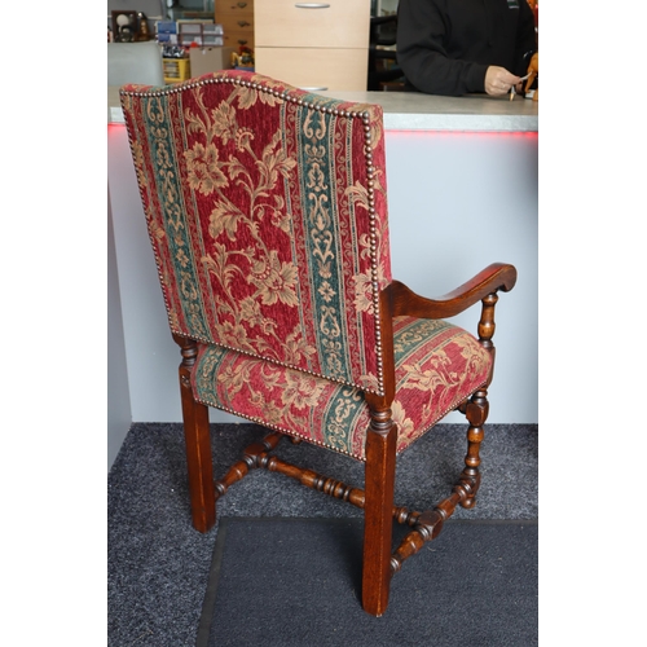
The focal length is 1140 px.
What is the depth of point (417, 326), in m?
2.745
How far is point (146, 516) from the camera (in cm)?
305.3
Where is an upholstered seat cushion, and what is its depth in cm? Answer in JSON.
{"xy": [343, 405], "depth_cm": 254.0}
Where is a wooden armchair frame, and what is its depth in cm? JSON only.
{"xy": [359, 281], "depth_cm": 234.2}
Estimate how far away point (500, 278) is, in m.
2.733
